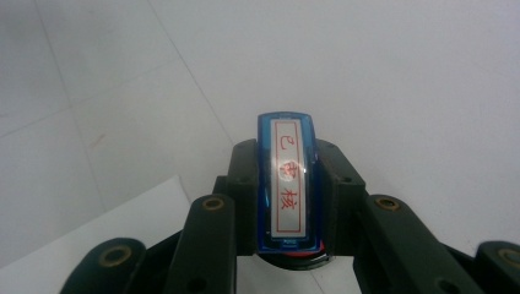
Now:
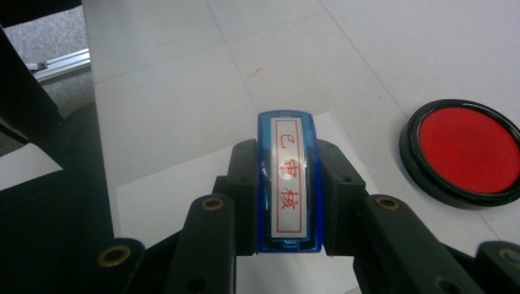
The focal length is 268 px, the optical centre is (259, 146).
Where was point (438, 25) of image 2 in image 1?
[291, 62]
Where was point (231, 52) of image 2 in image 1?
[76, 117]
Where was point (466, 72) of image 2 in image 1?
[313, 113]
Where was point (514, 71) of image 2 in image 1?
[358, 107]
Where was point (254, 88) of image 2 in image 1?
[96, 158]
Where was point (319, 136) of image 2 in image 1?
[158, 206]
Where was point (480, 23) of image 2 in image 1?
[331, 56]
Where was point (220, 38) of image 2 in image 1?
[65, 103]
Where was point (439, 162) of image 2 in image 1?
hidden
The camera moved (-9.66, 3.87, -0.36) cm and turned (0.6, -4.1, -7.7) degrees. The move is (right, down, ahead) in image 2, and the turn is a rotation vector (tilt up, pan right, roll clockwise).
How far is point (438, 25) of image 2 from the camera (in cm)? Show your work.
In image 1: (291, 62)
Lens distortion: small
With the camera's turn undone = (291, 62) rotated by (-0.6, 4.1, 7.7) degrees = (321, 70)
Shift in x = 321 − 438 = -117 px
Pixels from centre = 321 − 259 = 62 px
Depth = (focal length × move right − pixels from centre × move ahead) / shift = (268 × (-9.66) − 62 × (-0.36)) / (-117) = (-2588.88 − (-22.32)) / (-117) = -2566.56 / (-117) = 21.9 cm
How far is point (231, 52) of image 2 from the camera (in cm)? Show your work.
In image 1: (76, 117)
Lens distortion: small
With the camera's turn undone = (76, 117) rotated by (-0.6, 4.1, 7.7) degrees = (108, 99)
Shift in x = 108 − 231 = -123 px
Pixels from centre = 108 − 259 = -151 px
Depth = (focal length × move right − pixels from centre × move ahead) / shift = (268 × (-9.66) − (-151) × (-0.36)) / (-123) = (-2588.88 − 54.36) / (-123) = -2643.24 / (-123) = 21.5 cm
